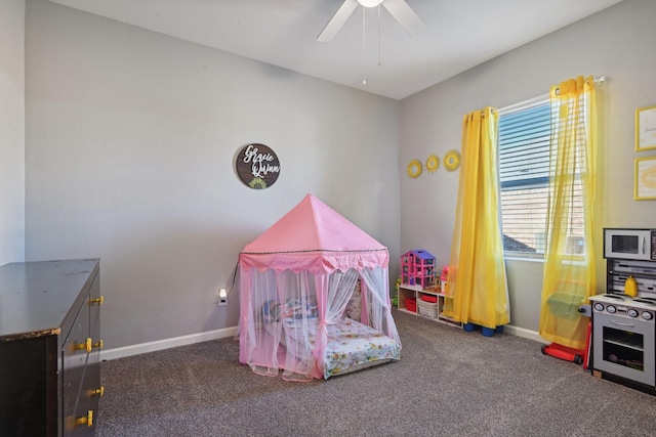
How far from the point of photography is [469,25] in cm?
293

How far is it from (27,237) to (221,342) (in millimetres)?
1858

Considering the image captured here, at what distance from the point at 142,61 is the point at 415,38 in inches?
104

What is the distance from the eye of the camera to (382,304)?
287 cm

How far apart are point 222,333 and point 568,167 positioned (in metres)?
3.73

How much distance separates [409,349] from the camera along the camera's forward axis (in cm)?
301

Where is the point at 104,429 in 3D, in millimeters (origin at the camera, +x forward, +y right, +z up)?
(1848, -1315, -1240)

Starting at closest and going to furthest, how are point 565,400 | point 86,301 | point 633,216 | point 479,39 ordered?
point 86,301 → point 565,400 → point 633,216 → point 479,39

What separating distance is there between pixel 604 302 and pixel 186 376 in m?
3.29

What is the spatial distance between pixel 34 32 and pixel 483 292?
185 inches

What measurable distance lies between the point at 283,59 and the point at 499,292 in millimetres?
3463

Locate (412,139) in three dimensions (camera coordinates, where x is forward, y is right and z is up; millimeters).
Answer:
(4586, 1233, 1150)

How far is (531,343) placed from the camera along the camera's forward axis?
10.3ft

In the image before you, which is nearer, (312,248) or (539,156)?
(312,248)

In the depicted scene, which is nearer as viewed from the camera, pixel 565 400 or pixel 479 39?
pixel 565 400

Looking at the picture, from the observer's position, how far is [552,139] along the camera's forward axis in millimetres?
2969

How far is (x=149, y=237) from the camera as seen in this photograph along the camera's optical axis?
2977 millimetres

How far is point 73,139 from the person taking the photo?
2666mm

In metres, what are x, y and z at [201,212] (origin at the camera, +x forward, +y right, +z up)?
(3.24, -1.30, 0.06)

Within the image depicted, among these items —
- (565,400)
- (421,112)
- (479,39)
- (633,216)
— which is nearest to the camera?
(565,400)

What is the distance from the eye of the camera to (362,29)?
301cm

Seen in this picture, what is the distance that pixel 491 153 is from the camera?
3.41m

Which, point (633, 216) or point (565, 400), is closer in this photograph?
point (565, 400)
